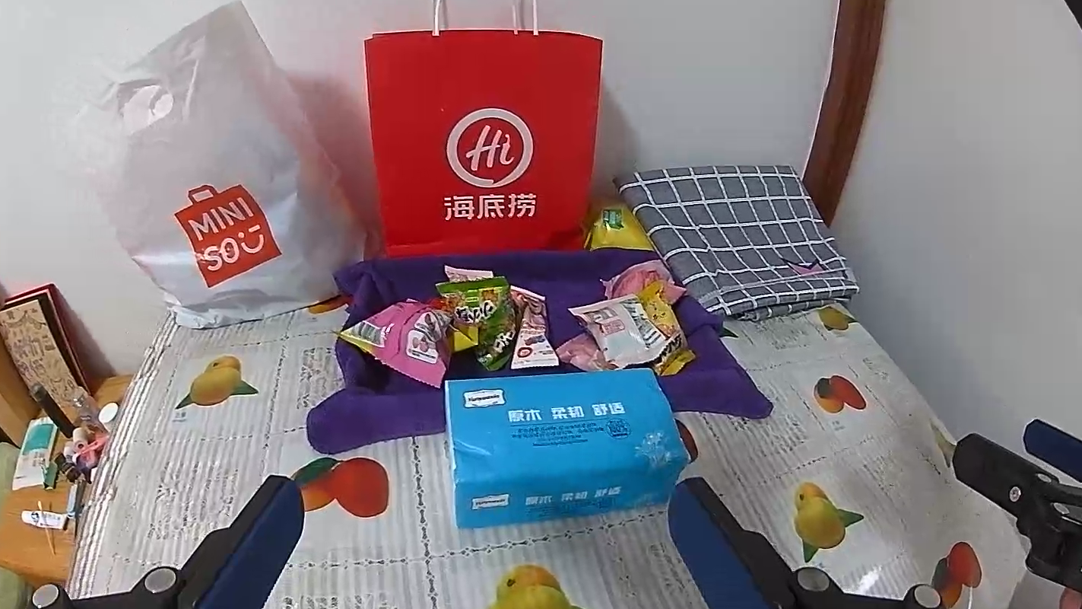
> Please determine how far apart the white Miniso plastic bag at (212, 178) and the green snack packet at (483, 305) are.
approx 0.270 m
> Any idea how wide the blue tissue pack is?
Close to 0.097 m.
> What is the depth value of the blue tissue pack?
Looks like 0.282 m.
